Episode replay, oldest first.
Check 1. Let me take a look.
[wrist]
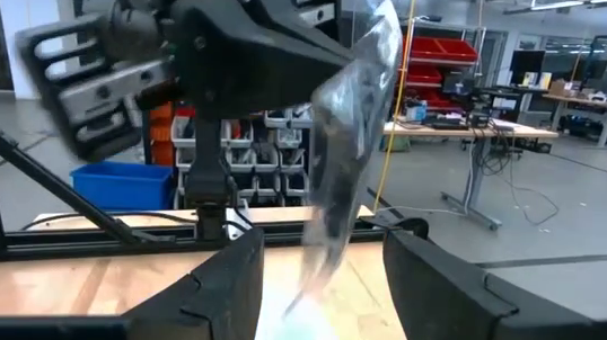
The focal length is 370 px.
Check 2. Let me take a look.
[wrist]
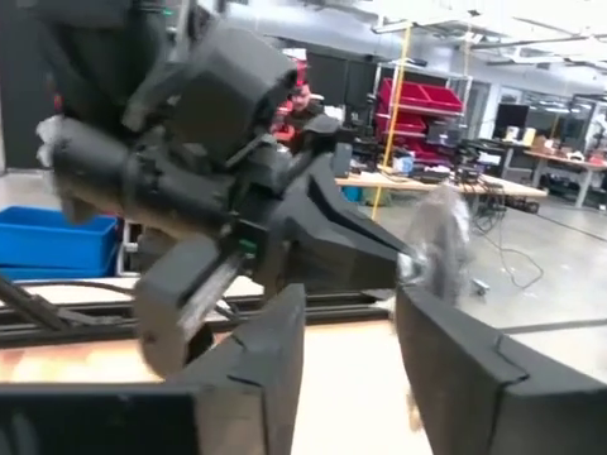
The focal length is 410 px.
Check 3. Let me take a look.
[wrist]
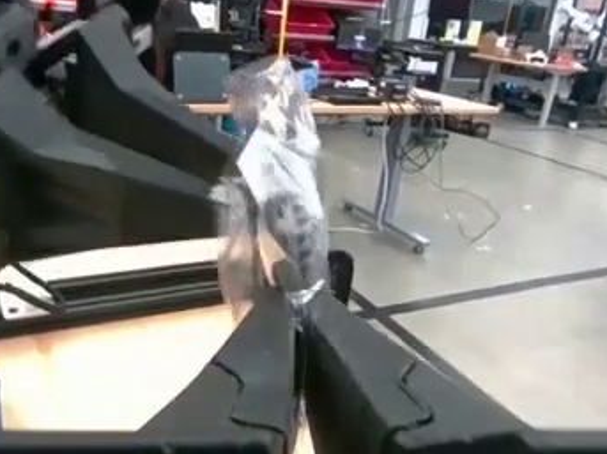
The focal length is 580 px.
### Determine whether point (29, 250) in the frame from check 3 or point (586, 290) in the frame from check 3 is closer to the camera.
Looks like point (29, 250) in the frame from check 3.

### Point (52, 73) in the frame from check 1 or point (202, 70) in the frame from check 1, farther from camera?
Point (202, 70) in the frame from check 1 is further away.

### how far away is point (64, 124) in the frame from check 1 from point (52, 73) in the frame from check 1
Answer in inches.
Approximately 0.8 inches.

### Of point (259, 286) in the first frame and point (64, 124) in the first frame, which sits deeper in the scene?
Point (64, 124) in the first frame, I'd say.

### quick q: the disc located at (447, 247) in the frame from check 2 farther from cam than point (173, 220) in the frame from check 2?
nope

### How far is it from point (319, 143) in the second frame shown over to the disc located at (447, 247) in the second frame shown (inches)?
That's roughly 4.6 inches.

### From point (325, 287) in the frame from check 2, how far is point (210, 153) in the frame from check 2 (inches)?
3.3 inches

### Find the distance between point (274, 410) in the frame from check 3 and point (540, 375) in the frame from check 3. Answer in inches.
Straight line: 91.9 inches.

